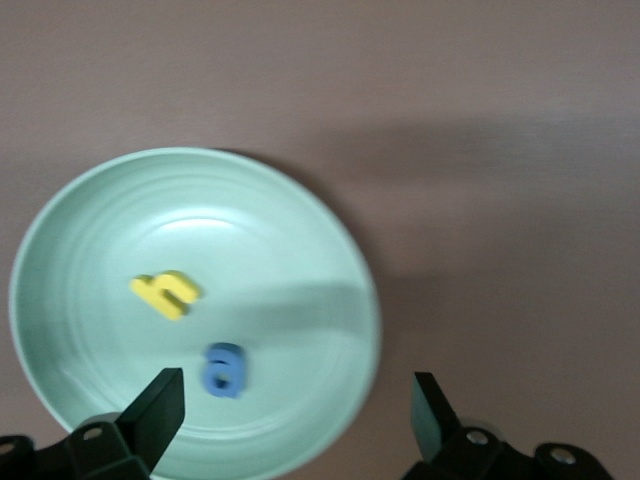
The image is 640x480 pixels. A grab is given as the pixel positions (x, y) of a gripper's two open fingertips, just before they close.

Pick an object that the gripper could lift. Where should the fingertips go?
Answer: [[145, 315], [189, 259]]

